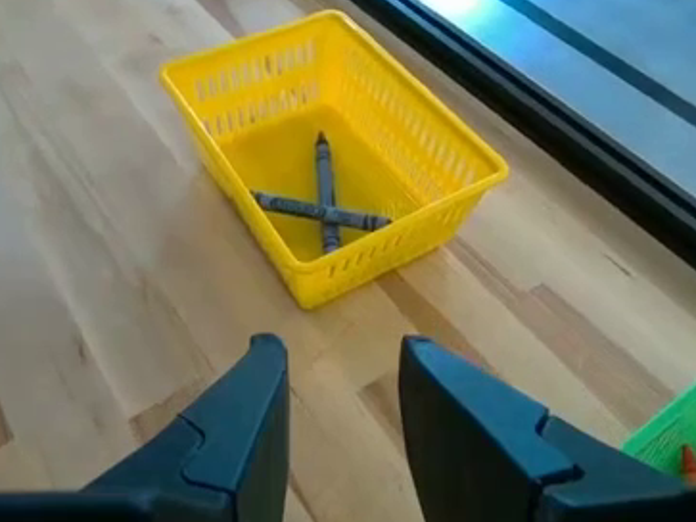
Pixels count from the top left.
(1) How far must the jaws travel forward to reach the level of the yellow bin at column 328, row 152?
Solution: It's 26.1 cm.
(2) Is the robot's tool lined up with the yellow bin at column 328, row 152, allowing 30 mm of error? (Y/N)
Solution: Y
